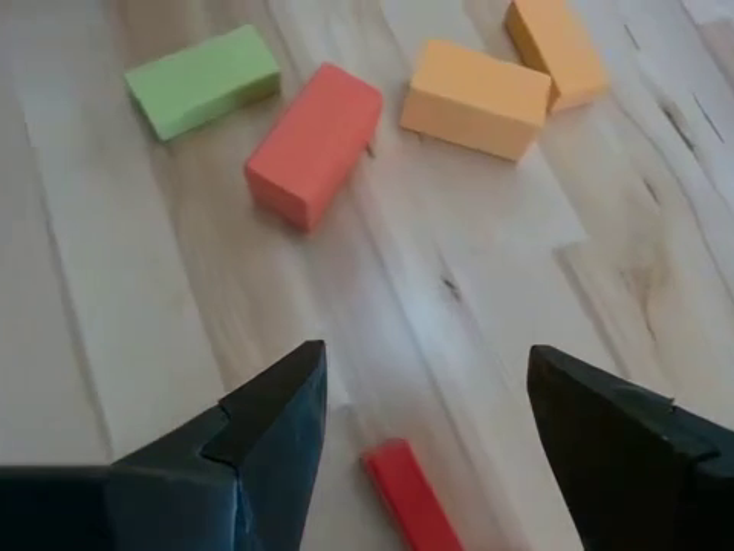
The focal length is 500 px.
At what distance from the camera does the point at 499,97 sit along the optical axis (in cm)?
21.3

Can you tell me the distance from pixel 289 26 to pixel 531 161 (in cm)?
13.7

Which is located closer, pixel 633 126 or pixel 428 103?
pixel 428 103

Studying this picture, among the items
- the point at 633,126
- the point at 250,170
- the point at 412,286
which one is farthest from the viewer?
the point at 633,126

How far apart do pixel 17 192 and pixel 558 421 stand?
0.226 metres

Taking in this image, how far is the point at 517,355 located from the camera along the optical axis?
209 mm

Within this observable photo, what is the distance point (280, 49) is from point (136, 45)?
0.067 metres

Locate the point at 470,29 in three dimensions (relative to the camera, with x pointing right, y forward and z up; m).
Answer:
(0.055, 0.260, 0.130)

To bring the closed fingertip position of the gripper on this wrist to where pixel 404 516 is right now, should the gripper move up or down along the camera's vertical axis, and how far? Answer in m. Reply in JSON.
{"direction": "down", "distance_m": 0.059}

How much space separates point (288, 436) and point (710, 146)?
27.7 centimetres

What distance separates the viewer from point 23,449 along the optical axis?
182mm

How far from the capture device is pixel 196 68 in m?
0.220

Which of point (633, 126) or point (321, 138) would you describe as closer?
point (321, 138)

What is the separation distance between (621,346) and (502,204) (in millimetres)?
83

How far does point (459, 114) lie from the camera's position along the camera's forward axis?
0.217 metres

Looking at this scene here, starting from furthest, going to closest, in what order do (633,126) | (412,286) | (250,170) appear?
1. (633,126)
2. (412,286)
3. (250,170)

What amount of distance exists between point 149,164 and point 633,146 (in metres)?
0.234

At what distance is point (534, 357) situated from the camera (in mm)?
105

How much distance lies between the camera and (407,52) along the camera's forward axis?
25.2 cm

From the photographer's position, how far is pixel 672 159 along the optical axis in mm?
247

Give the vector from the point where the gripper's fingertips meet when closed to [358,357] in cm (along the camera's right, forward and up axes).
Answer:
(-1.8, 9.4, -1.4)

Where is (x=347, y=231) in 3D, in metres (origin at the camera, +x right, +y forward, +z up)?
(-0.008, 0.219, 0.019)

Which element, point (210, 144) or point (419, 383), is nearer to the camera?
point (419, 383)

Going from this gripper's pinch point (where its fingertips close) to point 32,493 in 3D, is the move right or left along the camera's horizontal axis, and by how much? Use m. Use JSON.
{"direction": "left", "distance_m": 0.039}

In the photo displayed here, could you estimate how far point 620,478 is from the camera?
0.071 metres

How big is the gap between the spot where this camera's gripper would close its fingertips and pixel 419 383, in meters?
0.097

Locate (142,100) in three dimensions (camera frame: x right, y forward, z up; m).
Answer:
(-0.094, 0.212, 0.074)
